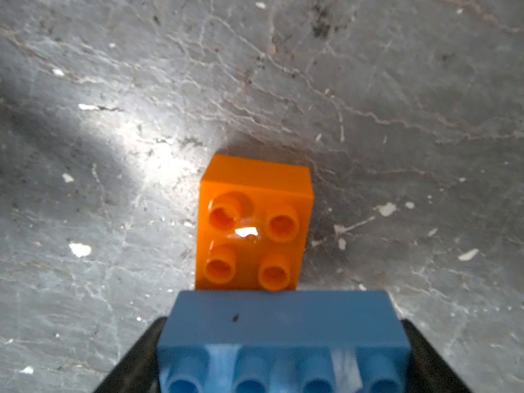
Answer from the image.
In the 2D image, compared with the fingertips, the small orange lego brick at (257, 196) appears higher.
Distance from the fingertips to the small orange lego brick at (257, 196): 4.1 centimetres.
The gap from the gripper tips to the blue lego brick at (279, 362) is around 1.9 centimetres.
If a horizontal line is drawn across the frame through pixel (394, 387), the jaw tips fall above it.
